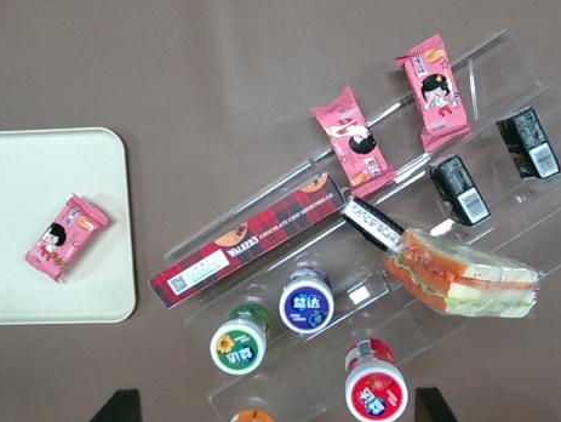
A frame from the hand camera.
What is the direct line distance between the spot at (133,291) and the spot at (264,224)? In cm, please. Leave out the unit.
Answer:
24.8
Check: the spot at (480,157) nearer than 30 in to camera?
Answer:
yes
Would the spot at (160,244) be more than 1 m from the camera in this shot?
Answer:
no
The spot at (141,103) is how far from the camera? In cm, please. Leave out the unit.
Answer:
64.0
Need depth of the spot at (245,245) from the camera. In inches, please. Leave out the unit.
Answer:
20.6
